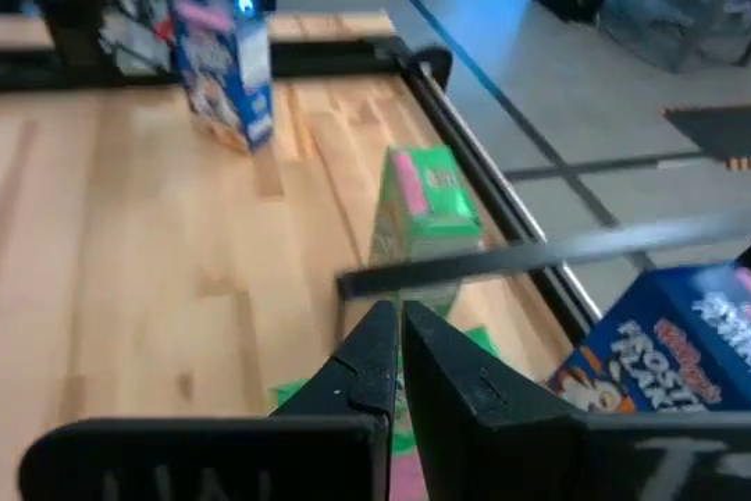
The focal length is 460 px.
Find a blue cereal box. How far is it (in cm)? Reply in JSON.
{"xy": [220, 32], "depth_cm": 36.7}
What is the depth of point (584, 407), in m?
0.219
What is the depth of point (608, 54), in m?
2.815
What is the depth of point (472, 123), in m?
2.140
